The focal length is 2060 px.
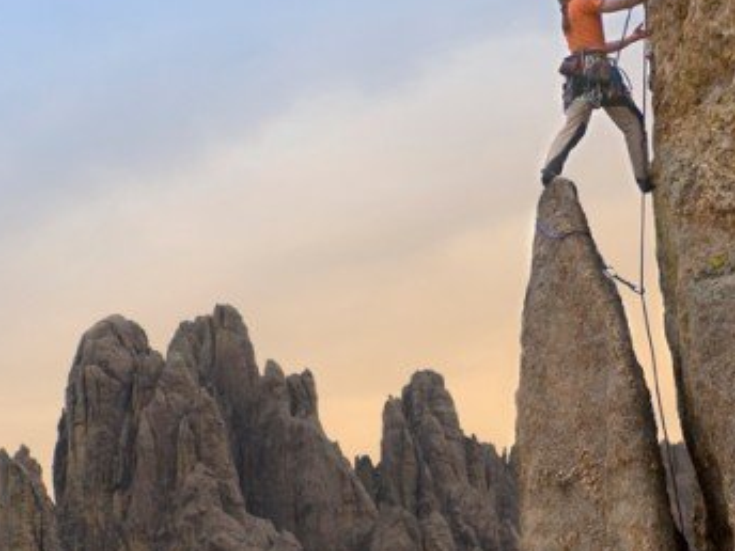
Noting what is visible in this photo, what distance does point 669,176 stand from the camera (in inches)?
654

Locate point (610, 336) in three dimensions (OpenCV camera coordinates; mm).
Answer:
(1960, 492, 16612)

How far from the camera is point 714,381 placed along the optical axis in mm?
15222

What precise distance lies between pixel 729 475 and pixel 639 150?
4.08 metres

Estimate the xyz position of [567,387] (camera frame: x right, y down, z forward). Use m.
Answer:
(1.62, 0.91, 16.70)

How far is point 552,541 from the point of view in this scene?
16.3m

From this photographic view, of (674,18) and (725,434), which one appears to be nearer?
(725,434)

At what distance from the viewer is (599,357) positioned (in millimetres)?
16616

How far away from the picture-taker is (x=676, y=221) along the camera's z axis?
16231 mm

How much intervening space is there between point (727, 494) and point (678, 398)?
87.7 inches

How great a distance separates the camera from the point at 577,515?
16.2 meters

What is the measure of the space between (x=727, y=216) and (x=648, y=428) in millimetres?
1791

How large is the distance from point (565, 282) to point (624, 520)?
226 cm

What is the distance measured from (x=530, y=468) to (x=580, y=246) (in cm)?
197

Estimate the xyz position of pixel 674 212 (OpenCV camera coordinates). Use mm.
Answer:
(2420, -497, 16201)

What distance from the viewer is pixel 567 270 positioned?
677 inches

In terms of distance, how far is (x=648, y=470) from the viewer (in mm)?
15935

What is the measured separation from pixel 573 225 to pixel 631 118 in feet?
4.00

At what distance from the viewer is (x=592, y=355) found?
1666 centimetres
